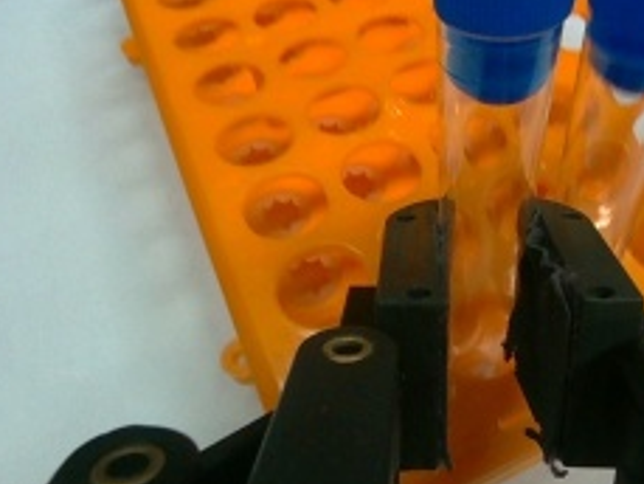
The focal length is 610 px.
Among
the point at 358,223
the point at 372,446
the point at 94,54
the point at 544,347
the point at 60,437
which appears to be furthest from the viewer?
the point at 94,54

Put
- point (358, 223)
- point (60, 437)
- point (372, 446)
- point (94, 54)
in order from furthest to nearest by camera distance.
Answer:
point (94, 54)
point (60, 437)
point (358, 223)
point (372, 446)

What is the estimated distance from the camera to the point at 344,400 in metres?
0.065

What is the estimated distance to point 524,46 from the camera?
0.061 metres

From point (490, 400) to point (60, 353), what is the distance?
0.132 metres

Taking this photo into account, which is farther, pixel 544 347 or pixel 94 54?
pixel 94 54

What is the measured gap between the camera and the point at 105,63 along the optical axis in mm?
254

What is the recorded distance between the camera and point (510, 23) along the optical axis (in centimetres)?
5.8

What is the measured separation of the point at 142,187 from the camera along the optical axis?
0.213 m

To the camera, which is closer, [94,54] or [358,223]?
[358,223]

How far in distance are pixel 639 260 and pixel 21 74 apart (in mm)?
238

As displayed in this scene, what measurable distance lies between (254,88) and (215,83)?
0.035 ft

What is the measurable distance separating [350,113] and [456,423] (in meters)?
0.087

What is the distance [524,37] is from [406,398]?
0.047 meters

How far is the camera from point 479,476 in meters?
0.086

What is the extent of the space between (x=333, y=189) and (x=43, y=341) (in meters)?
0.100

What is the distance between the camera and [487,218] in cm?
7.7

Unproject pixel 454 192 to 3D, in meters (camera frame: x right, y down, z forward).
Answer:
(0.017, -0.006, 0.077)

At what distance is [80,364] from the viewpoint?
0.178 m

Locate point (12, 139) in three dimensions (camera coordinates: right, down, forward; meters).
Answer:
(-0.108, -0.036, 0.236)

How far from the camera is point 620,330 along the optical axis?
70mm

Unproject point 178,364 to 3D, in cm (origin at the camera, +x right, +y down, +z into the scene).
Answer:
(-3.8, 3.3, 17.3)
